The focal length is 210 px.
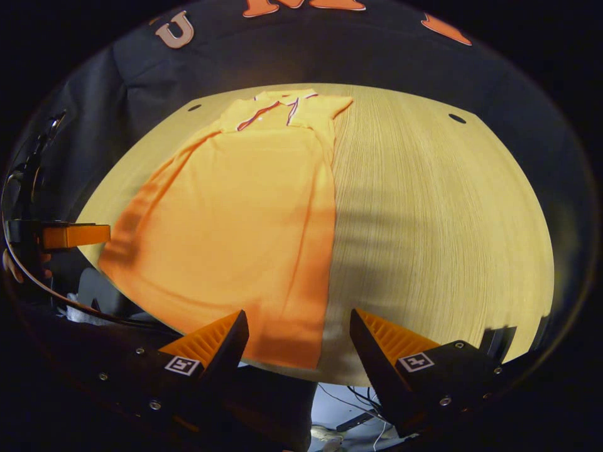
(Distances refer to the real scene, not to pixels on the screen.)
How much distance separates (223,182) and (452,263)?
304 millimetres

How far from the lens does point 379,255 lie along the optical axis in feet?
0.602

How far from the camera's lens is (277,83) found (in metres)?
0.518

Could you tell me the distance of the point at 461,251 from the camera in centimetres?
17.2

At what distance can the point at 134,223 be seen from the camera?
233mm

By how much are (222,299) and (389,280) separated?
161 mm

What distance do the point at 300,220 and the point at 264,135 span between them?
0.670 ft

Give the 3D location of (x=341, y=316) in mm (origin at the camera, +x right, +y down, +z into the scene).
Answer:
(36, 89, 157)

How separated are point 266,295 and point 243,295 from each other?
0.075 feet

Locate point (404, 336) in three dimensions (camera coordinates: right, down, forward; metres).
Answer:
(0.063, 0.074, 0.091)

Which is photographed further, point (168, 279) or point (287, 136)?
point (287, 136)

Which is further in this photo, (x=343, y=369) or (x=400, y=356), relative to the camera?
(x=343, y=369)

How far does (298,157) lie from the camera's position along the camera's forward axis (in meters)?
0.265

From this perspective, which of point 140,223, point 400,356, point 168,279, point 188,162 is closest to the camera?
point 400,356

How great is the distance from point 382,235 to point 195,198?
0.240 metres

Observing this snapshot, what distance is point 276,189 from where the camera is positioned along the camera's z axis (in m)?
0.237

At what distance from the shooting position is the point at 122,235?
0.739 ft

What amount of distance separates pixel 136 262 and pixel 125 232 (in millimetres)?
77

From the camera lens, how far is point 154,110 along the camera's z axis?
1.818ft

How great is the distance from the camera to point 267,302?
0.551 ft

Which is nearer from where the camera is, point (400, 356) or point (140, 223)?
point (400, 356)

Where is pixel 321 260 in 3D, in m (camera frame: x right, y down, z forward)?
(0.019, 0.037, 0.186)

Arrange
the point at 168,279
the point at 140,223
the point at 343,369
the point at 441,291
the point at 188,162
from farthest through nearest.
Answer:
the point at 188,162 > the point at 140,223 > the point at 168,279 > the point at 441,291 > the point at 343,369
